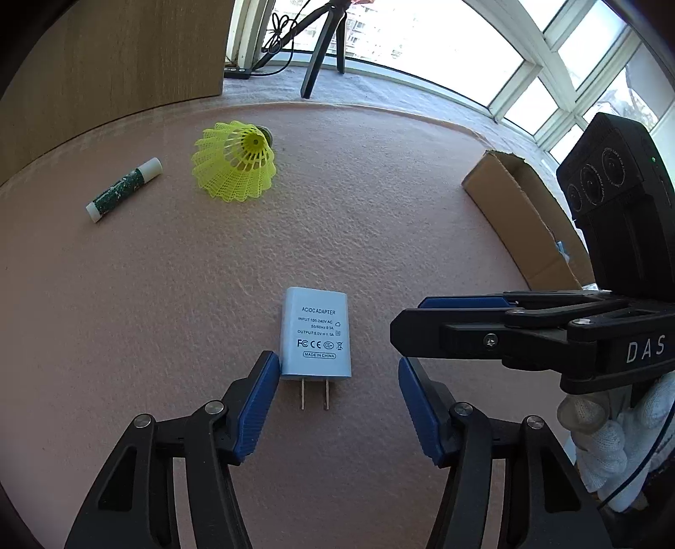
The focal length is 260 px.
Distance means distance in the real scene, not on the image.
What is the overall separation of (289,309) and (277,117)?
0.759ft

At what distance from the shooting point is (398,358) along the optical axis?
16.1cm

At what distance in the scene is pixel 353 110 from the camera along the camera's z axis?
0.966ft

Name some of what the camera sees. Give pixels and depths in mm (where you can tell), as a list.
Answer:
- yellow shuttlecock (236, 163)
- wooden board (114, 63)
- open cardboard box (519, 211): 234 mm
- white glove (608, 439)
- pink mat (359, 211): 206 mm
- white plug adapter (315, 334): 126 mm

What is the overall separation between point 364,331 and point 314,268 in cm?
5.2

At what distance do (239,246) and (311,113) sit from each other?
0.688ft

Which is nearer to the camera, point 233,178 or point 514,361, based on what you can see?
point 514,361

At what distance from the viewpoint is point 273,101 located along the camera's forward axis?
25.4 centimetres

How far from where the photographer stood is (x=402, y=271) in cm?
19.3

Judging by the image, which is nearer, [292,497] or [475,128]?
[292,497]

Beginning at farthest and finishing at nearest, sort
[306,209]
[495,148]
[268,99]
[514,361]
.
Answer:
[495,148] > [268,99] > [306,209] > [514,361]

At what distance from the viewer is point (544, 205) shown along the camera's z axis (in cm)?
31.6

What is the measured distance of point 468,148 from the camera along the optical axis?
0.380 meters

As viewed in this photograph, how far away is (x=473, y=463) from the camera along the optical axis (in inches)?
1.97

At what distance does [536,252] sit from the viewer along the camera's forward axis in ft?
0.760

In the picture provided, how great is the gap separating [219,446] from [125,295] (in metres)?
0.119

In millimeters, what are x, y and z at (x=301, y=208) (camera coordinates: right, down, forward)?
(-29, -60, 188)

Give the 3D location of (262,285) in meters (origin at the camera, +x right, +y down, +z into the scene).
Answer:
(-0.046, -0.002, 0.153)
